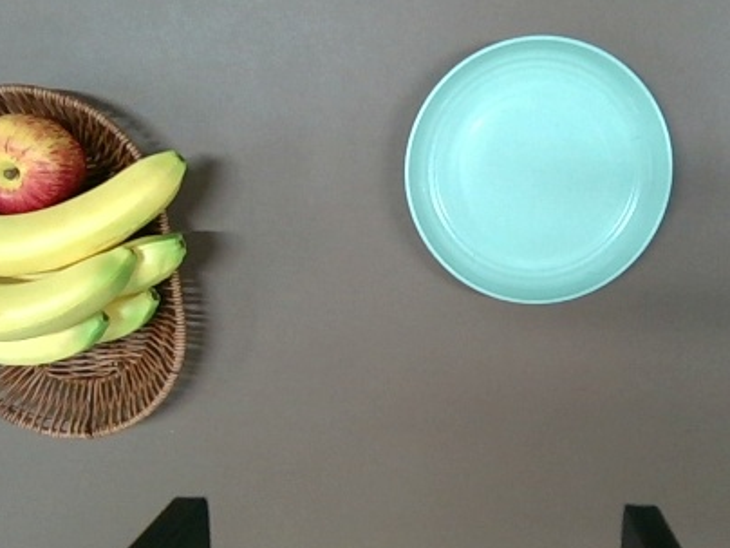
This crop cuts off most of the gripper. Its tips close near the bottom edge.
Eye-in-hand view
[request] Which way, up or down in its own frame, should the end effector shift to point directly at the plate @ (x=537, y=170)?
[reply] It's up.
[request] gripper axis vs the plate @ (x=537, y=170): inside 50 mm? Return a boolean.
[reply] False
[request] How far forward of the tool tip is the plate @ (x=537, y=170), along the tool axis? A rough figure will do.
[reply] It's 39 cm.
